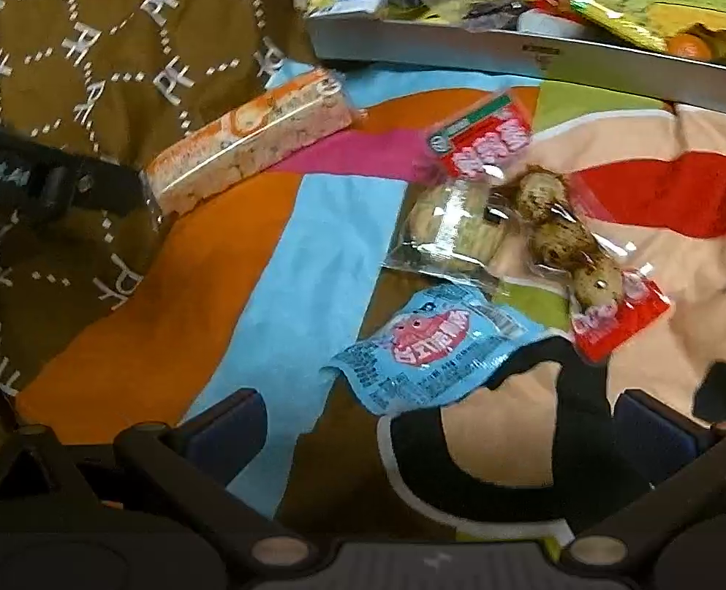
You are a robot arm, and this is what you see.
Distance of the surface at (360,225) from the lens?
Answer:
Roughly 29.3 centimeters
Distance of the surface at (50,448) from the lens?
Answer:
Roughly 7.9 centimeters
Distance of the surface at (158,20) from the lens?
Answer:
Roughly 34.9 centimeters
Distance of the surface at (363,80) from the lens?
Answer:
Roughly 37.3 centimeters
